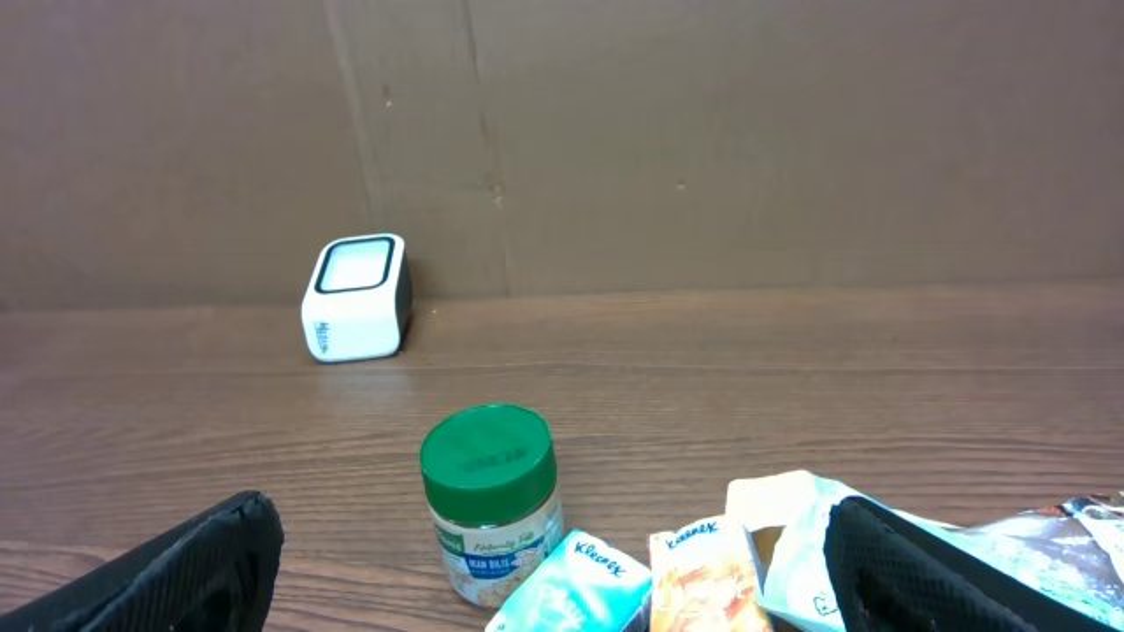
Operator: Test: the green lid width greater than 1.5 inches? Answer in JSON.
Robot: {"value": true}
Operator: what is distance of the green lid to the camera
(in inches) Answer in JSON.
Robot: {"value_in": 10.2}
